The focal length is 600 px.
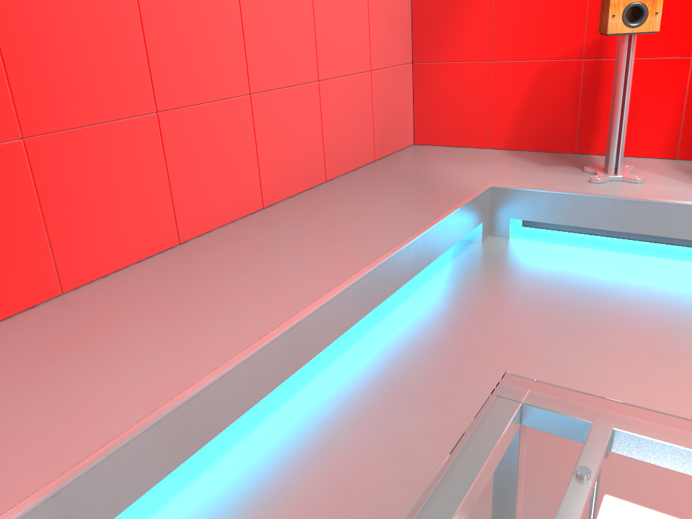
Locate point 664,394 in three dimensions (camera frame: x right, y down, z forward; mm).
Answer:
(880, 374, 1655)

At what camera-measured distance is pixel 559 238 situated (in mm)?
2821

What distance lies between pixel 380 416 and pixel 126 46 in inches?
56.8

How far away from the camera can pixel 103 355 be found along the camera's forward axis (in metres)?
1.54

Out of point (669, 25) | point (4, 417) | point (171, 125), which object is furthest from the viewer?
point (669, 25)

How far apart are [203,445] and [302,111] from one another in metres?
1.82

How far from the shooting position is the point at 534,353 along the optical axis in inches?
74.7

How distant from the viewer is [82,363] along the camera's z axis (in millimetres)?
1509

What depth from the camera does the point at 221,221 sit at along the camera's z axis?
249cm

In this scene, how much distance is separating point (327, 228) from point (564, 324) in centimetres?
96

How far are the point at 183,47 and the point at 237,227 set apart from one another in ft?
2.35

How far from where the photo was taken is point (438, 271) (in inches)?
100

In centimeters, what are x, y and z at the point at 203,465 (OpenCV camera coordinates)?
(-36, 52, 150)

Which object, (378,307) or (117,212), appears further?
(378,307)

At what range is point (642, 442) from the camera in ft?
1.54

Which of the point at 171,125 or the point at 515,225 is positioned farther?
the point at 515,225

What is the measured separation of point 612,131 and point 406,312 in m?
1.36

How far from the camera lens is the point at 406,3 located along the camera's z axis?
3495 mm

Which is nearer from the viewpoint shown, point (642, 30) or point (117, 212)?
point (117, 212)

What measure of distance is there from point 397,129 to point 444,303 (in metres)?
1.67

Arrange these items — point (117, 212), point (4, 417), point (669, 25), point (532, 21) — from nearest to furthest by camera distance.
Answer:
point (4, 417)
point (117, 212)
point (669, 25)
point (532, 21)

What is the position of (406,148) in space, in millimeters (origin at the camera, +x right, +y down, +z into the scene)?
(379, -697, 3757)

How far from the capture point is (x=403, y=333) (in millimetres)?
2067
